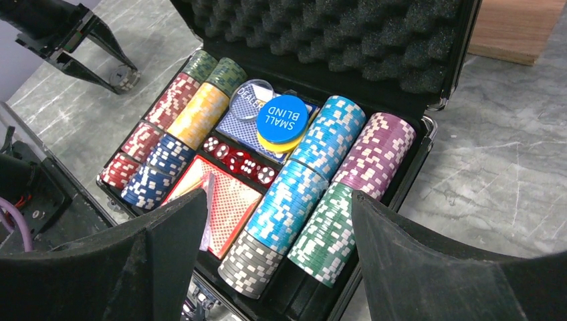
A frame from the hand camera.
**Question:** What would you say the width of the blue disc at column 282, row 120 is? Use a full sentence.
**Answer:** Width-wise, the blue disc at column 282, row 120 comes in at 50 millimetres.

